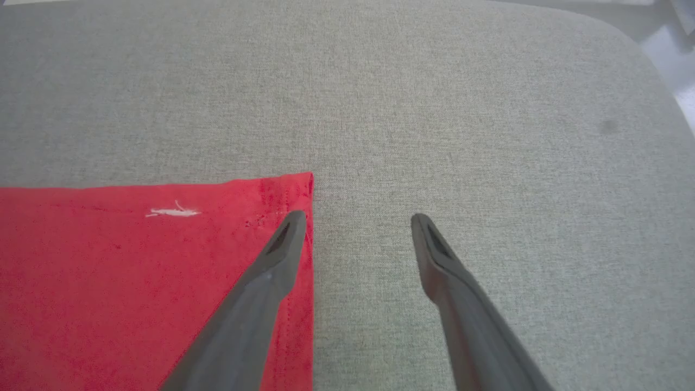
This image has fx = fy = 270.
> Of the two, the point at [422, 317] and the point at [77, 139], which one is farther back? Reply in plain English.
The point at [77, 139] is further.
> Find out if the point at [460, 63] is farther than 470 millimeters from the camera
nope
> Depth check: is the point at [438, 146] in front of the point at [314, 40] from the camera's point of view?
yep
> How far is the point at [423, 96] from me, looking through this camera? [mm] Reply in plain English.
The camera is 188 millimeters from the point at [423, 96].
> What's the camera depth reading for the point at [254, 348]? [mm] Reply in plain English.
The point at [254, 348] sits about 64 millimeters away.
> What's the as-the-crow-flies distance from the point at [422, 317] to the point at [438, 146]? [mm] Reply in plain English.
Roughly 102 millimeters.
